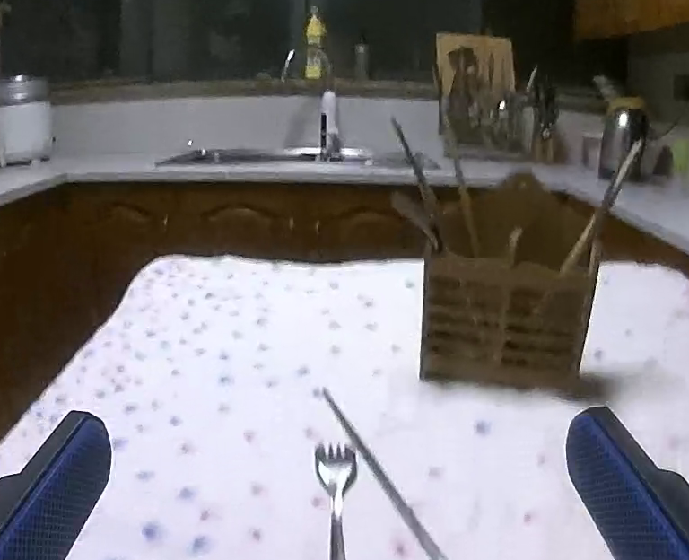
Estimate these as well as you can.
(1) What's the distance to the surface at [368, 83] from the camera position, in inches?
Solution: About 75.0 inches
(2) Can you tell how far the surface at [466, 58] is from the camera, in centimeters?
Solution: About 173.9 centimeters
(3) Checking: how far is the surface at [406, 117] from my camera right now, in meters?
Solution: About 1.946 meters
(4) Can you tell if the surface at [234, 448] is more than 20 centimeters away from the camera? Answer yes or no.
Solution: Yes
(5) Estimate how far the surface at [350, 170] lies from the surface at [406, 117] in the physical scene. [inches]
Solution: About 23.9 inches
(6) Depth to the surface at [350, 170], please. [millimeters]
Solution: About 1462 millimeters
